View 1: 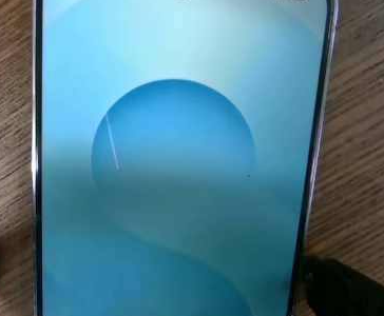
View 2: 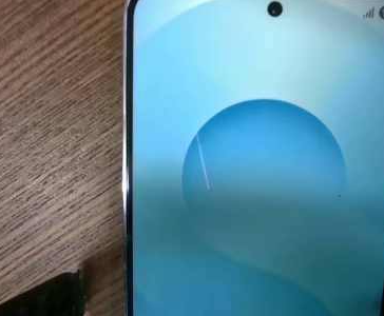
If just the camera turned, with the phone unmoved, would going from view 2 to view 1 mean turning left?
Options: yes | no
no

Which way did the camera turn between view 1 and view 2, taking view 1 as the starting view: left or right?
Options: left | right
left

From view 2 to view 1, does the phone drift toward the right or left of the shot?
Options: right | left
left

